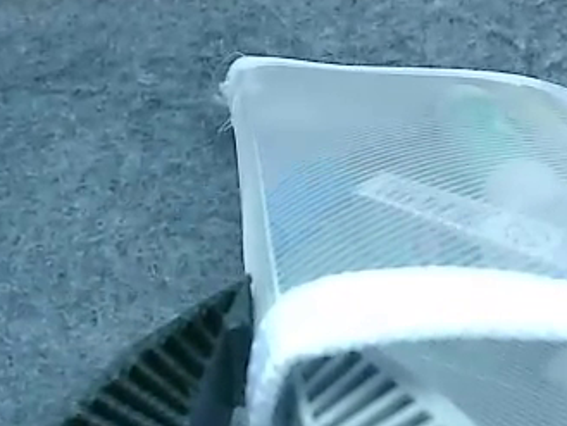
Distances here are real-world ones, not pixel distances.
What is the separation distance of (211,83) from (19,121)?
0.257ft

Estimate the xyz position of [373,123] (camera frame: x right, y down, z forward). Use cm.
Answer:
(3.0, -3.0, 25.8)

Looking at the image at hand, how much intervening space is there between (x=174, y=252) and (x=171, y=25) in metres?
0.090

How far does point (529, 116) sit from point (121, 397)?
0.210 metres

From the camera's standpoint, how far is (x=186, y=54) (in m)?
0.304

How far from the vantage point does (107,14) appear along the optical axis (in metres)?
0.309

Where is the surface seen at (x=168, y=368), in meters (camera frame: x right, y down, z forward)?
(-0.017, 0.023, 0.116)

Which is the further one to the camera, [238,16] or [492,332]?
[238,16]

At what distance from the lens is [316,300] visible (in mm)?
113

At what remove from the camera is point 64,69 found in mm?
309

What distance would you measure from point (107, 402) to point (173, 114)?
0.209m

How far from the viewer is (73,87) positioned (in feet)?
1.011

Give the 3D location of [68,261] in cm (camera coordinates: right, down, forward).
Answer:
(-8.3, 1.9, 30.2)

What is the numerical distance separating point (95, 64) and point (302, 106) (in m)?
0.087

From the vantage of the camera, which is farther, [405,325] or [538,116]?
[538,116]

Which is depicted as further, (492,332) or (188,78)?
(188,78)

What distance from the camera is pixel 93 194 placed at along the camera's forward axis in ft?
0.994

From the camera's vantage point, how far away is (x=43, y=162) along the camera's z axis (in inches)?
12.07

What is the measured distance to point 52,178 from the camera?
0.305 metres

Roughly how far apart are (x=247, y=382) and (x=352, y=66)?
0.199m

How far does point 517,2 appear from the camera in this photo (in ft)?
0.957
